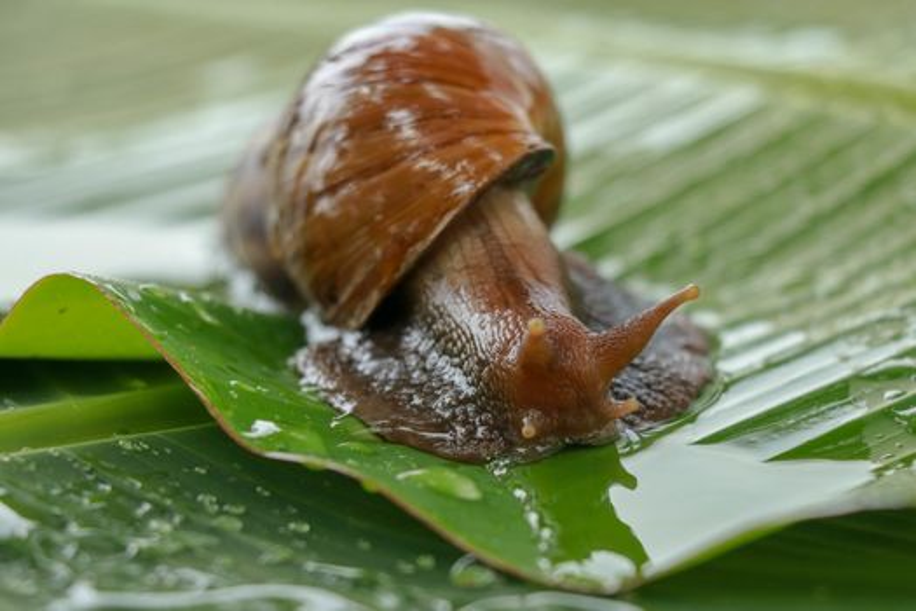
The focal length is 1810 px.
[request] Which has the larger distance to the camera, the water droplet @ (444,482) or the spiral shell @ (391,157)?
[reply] the spiral shell
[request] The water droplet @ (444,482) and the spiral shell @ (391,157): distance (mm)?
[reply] About 55 millimeters, straight-line.
